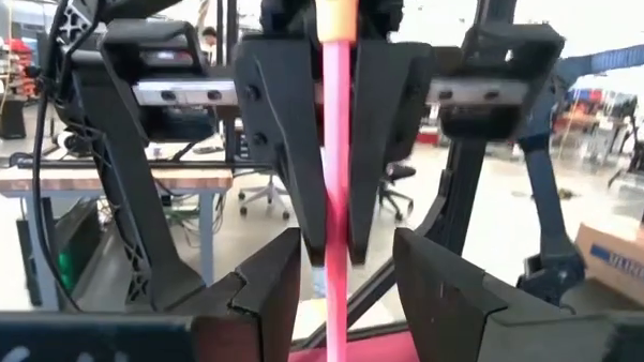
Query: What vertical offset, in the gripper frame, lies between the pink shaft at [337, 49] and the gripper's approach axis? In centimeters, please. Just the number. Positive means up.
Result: 5.9
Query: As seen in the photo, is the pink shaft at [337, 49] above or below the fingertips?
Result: above
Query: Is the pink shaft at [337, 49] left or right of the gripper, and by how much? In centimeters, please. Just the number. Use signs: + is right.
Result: -0.5
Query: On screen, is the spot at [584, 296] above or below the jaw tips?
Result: below
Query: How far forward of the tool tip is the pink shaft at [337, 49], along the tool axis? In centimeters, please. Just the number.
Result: 3.1
